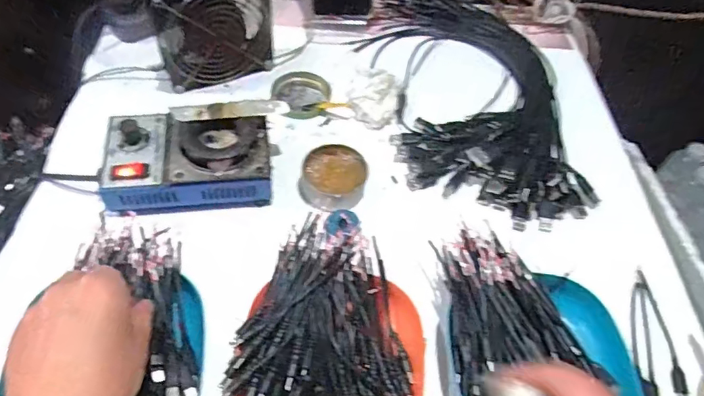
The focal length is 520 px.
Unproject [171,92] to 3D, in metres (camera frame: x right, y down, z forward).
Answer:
(-0.197, -0.116, 0.567)

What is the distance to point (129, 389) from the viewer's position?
29.5 cm

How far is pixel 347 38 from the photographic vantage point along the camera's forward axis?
63.2 cm

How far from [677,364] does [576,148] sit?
0.753 ft

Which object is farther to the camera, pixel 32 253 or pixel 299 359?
pixel 32 253

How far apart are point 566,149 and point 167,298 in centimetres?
42.1

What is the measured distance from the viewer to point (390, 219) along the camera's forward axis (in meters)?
0.495

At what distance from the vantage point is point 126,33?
2.043ft

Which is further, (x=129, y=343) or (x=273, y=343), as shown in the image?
(x=273, y=343)

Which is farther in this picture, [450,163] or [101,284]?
[450,163]

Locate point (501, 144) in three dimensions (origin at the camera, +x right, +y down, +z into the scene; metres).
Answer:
(0.149, -0.054, 0.521)

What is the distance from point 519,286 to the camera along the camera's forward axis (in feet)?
1.349

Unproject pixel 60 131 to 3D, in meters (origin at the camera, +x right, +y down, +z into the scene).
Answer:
(-0.294, -0.067, 0.519)

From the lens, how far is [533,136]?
1.825ft

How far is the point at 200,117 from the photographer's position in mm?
465

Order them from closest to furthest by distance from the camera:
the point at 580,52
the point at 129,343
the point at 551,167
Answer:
the point at 129,343 < the point at 551,167 < the point at 580,52

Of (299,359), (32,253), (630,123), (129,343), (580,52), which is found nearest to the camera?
(129,343)

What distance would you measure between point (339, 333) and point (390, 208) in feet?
0.496

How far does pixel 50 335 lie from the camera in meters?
0.286

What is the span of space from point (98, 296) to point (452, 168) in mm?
350

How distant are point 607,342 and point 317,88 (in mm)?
379

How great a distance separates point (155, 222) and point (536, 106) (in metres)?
0.417

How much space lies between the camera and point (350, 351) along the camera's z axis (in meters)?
0.386
